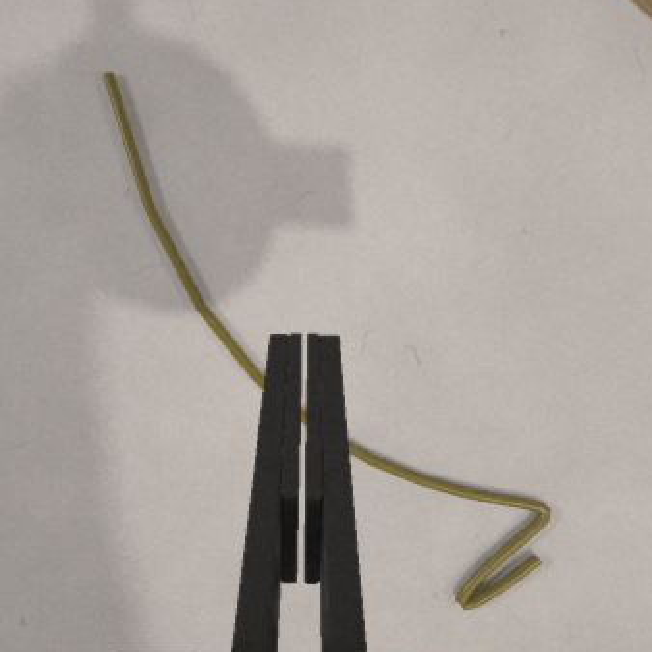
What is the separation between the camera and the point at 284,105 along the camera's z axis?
19.8 cm

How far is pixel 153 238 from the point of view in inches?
8.03

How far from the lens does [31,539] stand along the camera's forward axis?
0.709 feet

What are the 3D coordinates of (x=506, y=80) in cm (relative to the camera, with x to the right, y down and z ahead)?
(6.3, -8.7, 19.3)

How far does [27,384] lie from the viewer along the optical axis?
21.1 cm

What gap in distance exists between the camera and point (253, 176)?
20.0 cm

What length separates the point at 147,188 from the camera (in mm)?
200

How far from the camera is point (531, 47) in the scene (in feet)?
0.628

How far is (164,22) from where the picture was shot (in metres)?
0.198

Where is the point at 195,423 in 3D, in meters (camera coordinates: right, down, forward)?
(-0.051, 0.037, 0.209)

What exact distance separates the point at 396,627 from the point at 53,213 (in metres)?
0.206

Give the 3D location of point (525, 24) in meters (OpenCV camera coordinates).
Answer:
(0.069, -0.106, 0.191)

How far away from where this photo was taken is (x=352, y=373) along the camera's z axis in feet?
0.668
